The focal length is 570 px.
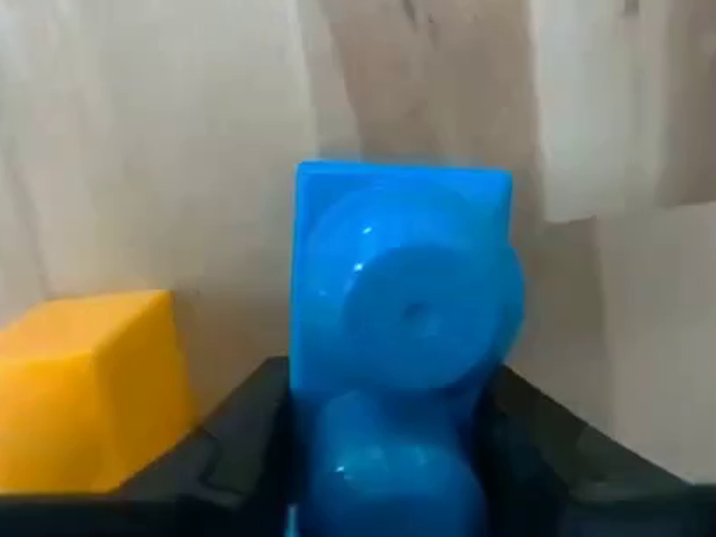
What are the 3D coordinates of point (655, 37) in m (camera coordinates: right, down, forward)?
(0.056, -0.044, 0.113)

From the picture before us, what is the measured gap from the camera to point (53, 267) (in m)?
0.123

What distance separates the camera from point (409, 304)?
7.4 cm

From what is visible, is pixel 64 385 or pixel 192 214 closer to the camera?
pixel 64 385

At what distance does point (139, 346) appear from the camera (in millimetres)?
105

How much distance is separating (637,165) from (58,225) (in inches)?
4.83

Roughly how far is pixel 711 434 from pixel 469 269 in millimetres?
97

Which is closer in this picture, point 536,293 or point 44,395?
point 44,395

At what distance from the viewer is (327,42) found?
112 millimetres

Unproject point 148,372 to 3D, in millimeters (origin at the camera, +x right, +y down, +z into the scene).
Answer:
(-41, 20, 107)

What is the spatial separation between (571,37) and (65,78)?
0.330 ft

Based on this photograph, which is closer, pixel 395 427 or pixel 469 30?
pixel 395 427

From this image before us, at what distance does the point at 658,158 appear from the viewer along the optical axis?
0.118m

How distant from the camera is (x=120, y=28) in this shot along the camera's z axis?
0.111 m

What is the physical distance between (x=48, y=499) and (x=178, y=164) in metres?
0.093

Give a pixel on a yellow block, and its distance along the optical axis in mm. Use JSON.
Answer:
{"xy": [62, 408], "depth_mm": 85}

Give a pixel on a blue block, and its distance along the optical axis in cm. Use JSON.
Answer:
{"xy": [404, 320], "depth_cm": 7.5}

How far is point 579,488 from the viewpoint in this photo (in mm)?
62

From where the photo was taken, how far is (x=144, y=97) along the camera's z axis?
0.115 metres
